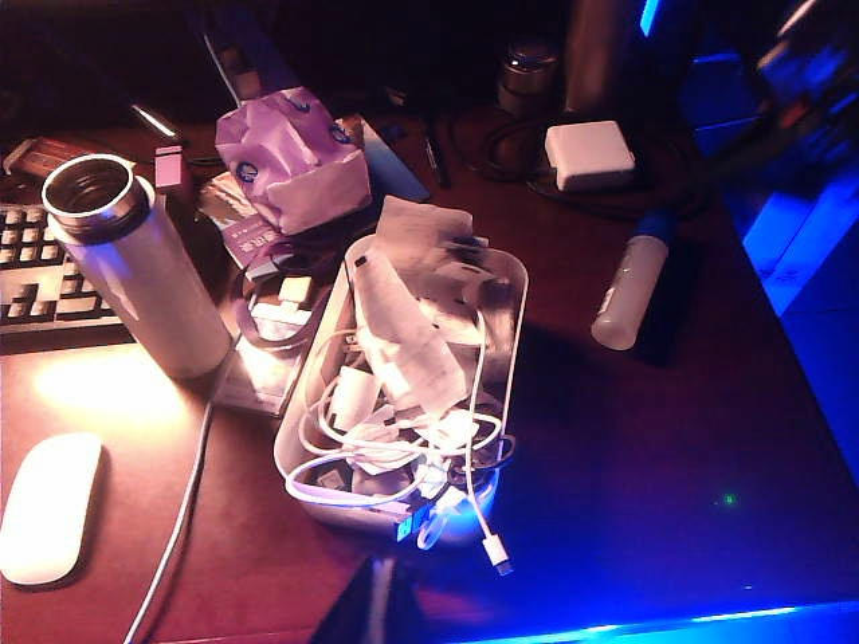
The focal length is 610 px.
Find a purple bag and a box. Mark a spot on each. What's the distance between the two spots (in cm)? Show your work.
Purple bag: pixel (290, 154), depth ≈ 55.3 cm
Box: pixel (518, 289), depth ≈ 48.8 cm
Offset in the image plane ≈ 23.5 cm
Depth offset = 55.3 − 48.8 = 6.5 cm
Total distance = √(offset in the image plane² + depth offset²) = √(23.5² + 6.5²) = 24.4 cm
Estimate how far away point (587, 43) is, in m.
0.636
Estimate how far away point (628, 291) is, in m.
0.539
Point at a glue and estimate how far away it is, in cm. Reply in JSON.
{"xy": [628, 289], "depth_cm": 54.1}
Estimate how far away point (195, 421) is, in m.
0.508
